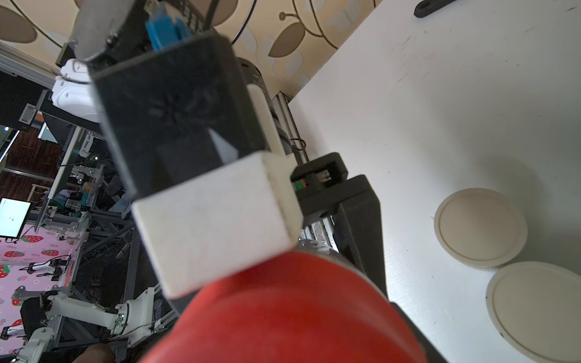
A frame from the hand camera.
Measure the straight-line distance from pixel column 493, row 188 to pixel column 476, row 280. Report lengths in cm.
About 11.3 cm apart.

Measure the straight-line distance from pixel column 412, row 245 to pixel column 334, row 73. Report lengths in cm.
About 40.7 cm apart.

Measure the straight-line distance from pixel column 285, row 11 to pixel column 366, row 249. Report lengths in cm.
About 62.2 cm apart.

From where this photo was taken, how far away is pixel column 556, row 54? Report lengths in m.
The depth is 0.292 m.

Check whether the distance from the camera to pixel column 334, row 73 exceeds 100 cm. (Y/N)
N

